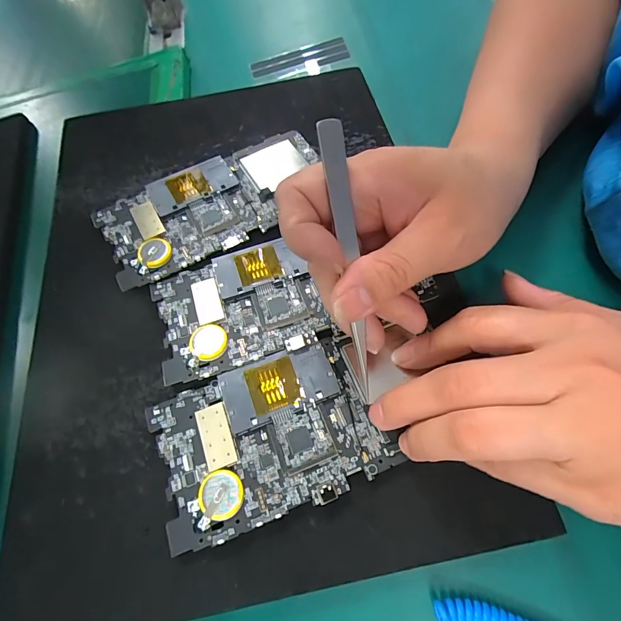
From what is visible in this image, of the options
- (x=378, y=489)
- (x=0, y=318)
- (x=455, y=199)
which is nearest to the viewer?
(x=455, y=199)

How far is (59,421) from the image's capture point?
0.199 metres

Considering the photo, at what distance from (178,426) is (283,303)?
3.35 inches

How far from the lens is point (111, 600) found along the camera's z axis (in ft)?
0.532

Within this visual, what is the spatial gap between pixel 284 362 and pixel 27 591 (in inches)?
5.87

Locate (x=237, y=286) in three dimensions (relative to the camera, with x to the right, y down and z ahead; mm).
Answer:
(-43, -14, 220)

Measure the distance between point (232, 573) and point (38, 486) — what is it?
106 millimetres

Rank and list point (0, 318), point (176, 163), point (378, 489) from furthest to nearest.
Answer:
1. point (0, 318)
2. point (176, 163)
3. point (378, 489)

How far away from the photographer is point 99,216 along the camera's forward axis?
0.250 m

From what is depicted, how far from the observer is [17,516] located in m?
0.179

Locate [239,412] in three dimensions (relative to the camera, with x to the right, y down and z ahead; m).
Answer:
(-0.035, 0.051, 0.188)

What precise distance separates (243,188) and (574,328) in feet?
0.683

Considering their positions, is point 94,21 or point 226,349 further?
point 94,21

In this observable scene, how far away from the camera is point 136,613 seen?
160 millimetres

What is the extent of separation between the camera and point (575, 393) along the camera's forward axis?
126 mm

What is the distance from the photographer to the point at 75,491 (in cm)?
18.4

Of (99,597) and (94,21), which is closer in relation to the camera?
(99,597)

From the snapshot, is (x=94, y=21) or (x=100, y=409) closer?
(x=100, y=409)

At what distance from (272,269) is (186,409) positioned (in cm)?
9.1

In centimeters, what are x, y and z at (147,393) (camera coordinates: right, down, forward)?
(-8.9, 4.5, 20.5)

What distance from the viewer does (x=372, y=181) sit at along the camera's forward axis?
0.510ft

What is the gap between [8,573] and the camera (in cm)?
16.9

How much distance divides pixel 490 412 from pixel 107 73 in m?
0.447
